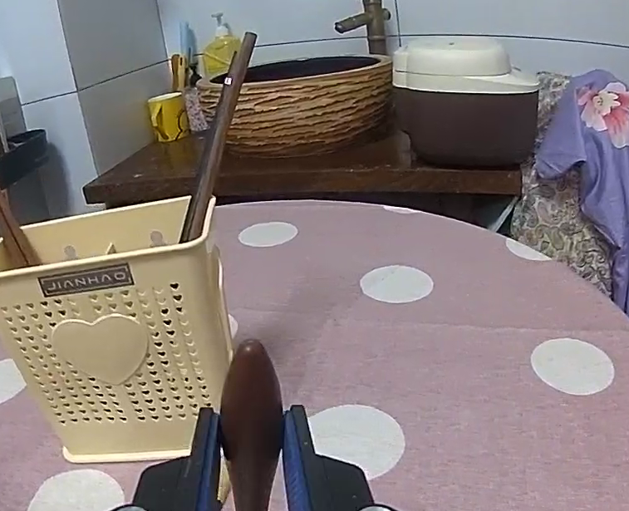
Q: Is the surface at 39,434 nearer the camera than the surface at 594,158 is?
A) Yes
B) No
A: A
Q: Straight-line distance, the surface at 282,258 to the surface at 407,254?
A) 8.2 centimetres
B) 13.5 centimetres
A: B
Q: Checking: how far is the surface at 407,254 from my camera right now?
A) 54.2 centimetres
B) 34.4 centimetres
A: A
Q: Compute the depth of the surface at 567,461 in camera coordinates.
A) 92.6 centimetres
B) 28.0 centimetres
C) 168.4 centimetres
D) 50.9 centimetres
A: B
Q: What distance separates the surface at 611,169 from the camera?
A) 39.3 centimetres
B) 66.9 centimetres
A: B
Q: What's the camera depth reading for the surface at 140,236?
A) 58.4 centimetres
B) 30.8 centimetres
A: B
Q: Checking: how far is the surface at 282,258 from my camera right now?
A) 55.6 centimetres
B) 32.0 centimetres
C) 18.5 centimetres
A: A
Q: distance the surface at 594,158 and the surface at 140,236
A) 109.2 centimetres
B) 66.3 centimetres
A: B
